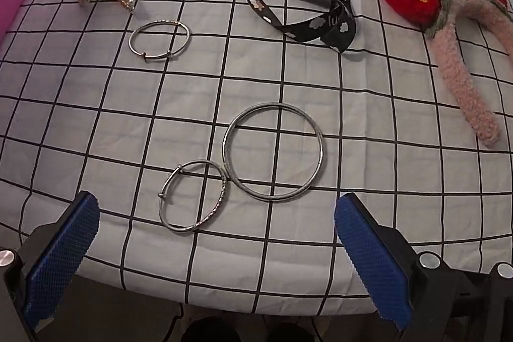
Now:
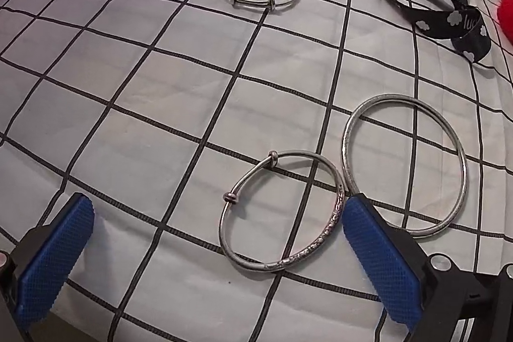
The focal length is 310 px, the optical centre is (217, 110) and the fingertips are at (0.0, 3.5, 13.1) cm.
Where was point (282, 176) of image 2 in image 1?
[188, 176]
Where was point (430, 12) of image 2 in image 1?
[292, 25]
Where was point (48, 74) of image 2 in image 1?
[43, 143]
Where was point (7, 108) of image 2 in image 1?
[26, 171]
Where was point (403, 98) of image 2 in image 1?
[269, 104]
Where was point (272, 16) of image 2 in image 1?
[172, 62]
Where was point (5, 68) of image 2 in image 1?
[13, 144]
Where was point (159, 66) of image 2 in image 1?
[107, 123]
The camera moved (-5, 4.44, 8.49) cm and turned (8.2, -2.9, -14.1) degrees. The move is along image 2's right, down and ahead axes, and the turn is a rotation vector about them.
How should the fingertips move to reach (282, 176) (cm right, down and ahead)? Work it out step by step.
Match in image 1: (188, 176)
Lens distortion: small
Without the rotation = (188, 176) rotated by (-8.2, 2.9, 14.1) degrees = (182, 216)
Disparity in x = 182 - 282 = -100 px
Pixels from centre = 182 - 217 = -35 px
Depth = (focal length * move right - pixels from centre * move ahead) / disparity = (310 * (-5) - (-35) * 8.49) / (-100) = (-1550 - (-297.15)) / (-100) = -1252.85 / (-100) = 12.5 cm
Right of the camera ~ 2.7 cm
Down from the camera ~ 2.8 cm
Offset = (right, down, depth) - fingertips = (2.7, 2.8, 12.5) - (0.0, 3.5, 13.1) = (2.7, -0.7, -0.6) cm
Between the fingers? maybe
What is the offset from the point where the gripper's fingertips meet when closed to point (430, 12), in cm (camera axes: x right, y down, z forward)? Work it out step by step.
Match in image 1: (292, 25)
Lens distortion: too large to triangulate
Estimated depth ~ 15.2 cm
Right of the camera ~ 13.2 cm
Down from the camera ~ -6.0 cm
Offset = (right, down, depth) - fingertips = (13.2, -6.0, 15.2) - (0.0, 3.5, 13.1) = (13.2, -9.5, 2.1) cm
Between the fingers? no
